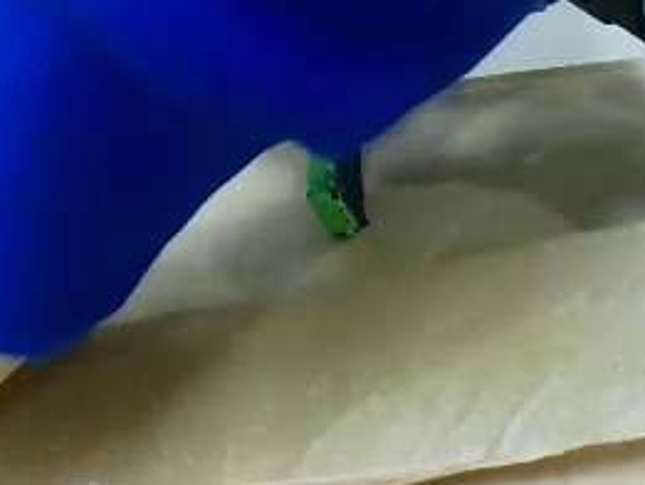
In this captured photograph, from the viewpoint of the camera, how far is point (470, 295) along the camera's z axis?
279 mm

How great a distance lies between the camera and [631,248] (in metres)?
0.27

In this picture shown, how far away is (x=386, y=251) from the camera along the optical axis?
322 mm

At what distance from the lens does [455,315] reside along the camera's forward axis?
0.28 meters

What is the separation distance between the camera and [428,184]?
34.2cm

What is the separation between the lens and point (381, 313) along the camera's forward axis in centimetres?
28.6
